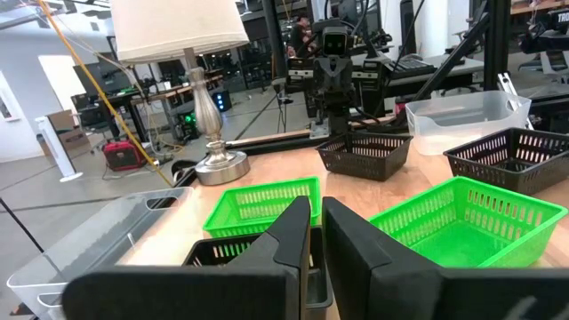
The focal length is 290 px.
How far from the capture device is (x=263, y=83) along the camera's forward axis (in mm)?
4862

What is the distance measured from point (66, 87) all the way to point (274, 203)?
5770 millimetres

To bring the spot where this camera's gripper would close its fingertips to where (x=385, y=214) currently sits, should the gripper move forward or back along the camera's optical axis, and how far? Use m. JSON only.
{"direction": "forward", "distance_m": 0.204}

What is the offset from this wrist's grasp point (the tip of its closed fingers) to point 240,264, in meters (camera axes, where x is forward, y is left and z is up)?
(-0.051, 0.020, -0.002)

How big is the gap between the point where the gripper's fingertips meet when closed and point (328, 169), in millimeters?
474

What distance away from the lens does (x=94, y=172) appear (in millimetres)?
3884

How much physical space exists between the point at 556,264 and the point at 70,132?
215.50 inches

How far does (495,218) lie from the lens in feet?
1.044

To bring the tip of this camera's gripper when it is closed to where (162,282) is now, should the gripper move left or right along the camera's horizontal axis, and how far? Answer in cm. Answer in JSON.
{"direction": "left", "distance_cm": 2.5}

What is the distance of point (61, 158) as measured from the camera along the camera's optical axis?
146.90 inches

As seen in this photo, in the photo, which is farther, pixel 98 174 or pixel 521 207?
pixel 98 174

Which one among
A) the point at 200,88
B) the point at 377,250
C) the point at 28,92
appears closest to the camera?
the point at 377,250

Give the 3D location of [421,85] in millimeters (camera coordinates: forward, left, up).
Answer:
(1024, -482, 276)

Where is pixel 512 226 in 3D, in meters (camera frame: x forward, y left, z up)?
(0.303, -0.240, -0.067)

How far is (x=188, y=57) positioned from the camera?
1.723ft

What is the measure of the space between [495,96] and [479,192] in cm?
39.5

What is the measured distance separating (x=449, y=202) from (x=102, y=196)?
343.0 centimetres

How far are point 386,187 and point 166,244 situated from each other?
365mm

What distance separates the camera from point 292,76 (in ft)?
1.863

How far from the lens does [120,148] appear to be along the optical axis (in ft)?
12.101

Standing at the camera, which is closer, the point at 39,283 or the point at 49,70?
the point at 39,283

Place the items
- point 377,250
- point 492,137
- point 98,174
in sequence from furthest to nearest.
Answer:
point 98,174
point 492,137
point 377,250

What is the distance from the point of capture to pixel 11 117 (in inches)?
179.58

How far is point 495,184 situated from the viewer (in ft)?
1.236

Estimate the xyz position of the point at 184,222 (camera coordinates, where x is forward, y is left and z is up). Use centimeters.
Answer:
(50.5, 18.0, -10.5)

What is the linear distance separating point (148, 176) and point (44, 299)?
3.334m
